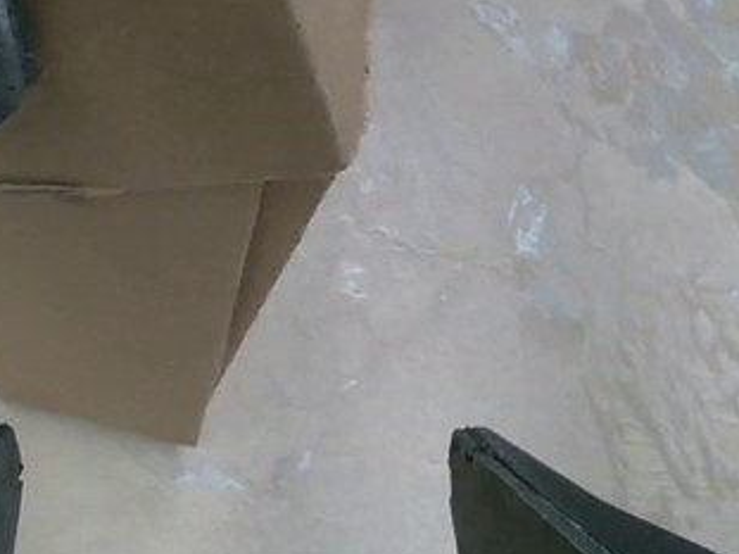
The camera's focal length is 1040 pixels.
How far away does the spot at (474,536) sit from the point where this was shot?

5.4 in

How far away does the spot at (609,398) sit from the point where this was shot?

13.2 in

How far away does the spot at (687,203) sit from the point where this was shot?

14.3 in

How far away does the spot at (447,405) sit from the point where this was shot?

12.6 in

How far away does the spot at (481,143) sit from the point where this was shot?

13.9 in

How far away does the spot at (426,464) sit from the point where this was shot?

12.4 in

